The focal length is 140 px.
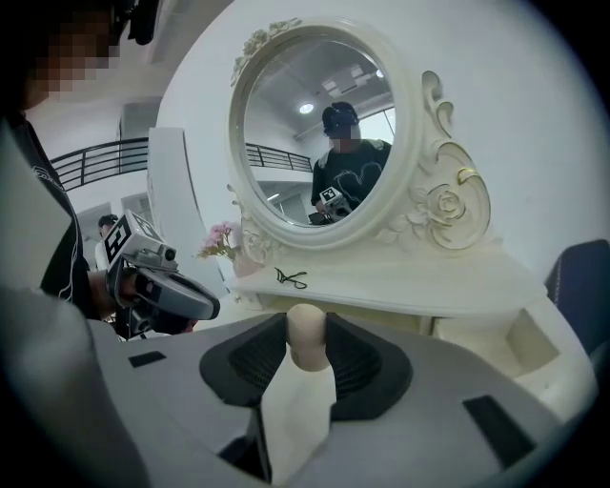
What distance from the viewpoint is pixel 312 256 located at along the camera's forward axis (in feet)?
1.219

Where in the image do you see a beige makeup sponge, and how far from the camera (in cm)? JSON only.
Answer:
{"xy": [306, 335], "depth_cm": 9.7}

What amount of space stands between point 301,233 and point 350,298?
0.197 metres

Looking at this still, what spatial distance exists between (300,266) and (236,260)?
9.43 inches

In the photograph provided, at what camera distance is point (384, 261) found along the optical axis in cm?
27.2

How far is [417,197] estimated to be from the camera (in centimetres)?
20.2

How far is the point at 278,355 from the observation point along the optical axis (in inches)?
3.45

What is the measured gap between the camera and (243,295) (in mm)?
410

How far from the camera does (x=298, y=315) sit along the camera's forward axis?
0.336 feet

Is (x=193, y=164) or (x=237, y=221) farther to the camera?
(x=193, y=164)

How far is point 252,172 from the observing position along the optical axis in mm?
454

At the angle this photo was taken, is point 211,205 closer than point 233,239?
No

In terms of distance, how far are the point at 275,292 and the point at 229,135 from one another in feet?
1.686

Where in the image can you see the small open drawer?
(535, 351)

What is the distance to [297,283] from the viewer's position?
1.007ft

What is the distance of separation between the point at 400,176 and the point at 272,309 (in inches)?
17.30

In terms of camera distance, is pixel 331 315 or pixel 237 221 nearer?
pixel 331 315

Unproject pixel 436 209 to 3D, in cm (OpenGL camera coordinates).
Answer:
(20.9, 5.6, -18.1)

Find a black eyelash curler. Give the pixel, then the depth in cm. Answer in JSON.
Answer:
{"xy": [291, 279], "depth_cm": 31.4}

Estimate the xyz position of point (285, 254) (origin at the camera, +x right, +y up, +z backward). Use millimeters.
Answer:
(-59, -29, -426)
